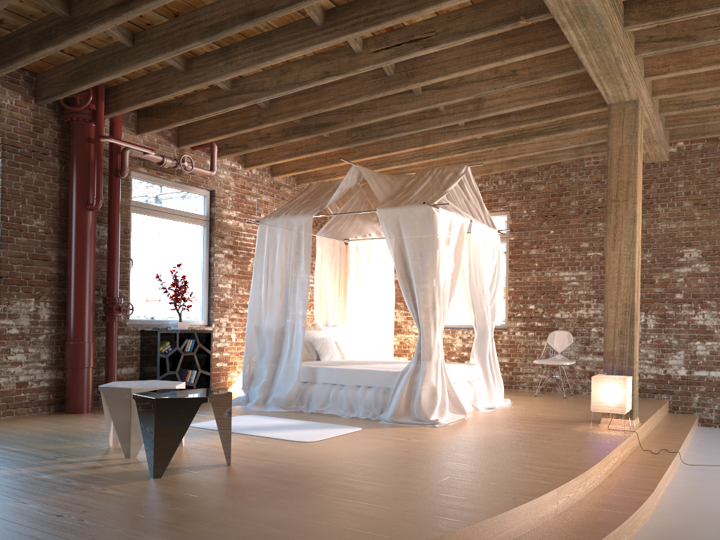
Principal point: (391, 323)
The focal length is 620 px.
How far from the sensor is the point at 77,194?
6.25 m

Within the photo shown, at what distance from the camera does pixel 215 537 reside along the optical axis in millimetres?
2744

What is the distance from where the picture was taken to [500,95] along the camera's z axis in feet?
22.4

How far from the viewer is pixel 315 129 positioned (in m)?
7.33

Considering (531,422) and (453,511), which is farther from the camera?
(531,422)

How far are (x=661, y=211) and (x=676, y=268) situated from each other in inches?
30.5

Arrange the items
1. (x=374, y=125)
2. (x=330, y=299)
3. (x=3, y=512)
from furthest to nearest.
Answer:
(x=330, y=299) → (x=374, y=125) → (x=3, y=512)

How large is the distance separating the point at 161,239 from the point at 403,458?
473 cm

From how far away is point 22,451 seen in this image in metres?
4.45

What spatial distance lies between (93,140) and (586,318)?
6.49m

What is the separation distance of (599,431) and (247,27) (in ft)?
14.9

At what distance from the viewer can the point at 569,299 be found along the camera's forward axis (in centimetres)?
880

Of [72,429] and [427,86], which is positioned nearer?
[72,429]

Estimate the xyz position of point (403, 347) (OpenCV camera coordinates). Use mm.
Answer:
(215, 392, 10115)

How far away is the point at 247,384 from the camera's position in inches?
274

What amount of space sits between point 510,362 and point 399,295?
7.09 feet

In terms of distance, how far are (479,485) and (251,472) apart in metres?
1.43

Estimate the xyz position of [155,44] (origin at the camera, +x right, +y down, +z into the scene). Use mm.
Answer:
(-2013, -2370, 5268)

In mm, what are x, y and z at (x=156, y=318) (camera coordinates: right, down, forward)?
(-2848, -58, 7534)

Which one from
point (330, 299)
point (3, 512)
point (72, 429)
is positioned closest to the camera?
point (3, 512)

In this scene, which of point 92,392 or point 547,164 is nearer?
point 92,392

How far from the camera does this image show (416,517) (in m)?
3.06

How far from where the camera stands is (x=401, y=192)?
6549 mm
